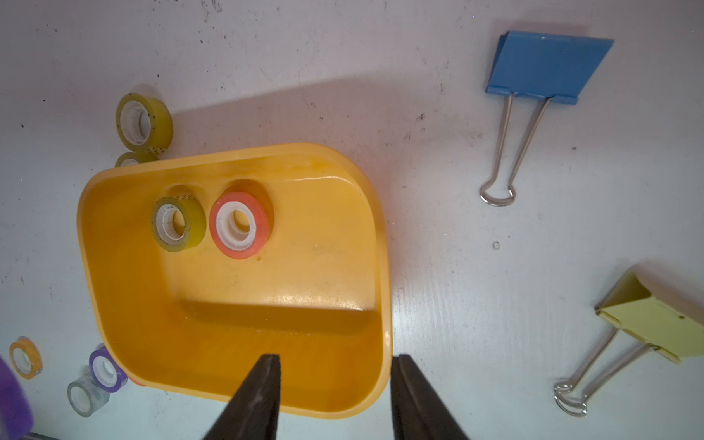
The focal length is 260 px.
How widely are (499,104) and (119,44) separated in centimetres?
34.0

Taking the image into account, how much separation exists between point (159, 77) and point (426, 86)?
0.792 feet

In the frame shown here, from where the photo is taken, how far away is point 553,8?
166 millimetres

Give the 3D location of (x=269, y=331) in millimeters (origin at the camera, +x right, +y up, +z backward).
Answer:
(-79, -100, -246)

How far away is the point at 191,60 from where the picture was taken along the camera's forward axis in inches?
8.99

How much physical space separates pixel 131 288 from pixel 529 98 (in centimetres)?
35.2

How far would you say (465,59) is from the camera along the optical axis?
0.180 metres

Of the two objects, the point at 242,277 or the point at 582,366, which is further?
the point at 242,277

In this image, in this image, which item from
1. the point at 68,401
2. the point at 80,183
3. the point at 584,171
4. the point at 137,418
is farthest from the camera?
the point at 68,401

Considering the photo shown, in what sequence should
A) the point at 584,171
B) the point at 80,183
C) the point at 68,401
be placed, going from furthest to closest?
the point at 68,401, the point at 80,183, the point at 584,171

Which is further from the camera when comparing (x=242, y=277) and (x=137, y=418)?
(x=137, y=418)

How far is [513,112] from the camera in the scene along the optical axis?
7.02 inches

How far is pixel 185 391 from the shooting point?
19.7 cm

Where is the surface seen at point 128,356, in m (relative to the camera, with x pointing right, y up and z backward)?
(-0.194, -0.111, -0.218)

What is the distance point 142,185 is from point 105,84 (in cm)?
12.3

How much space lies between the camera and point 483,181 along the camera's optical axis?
189 mm

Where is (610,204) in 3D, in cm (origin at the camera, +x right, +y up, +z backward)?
(16.6, 0.9, -17.4)

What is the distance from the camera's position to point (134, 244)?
239 mm

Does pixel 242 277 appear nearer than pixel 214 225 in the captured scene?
No

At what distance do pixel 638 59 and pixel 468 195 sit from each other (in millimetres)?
116

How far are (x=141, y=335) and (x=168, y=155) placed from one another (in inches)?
6.31

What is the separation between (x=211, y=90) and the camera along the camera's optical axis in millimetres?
228

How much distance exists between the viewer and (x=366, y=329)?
22.3cm
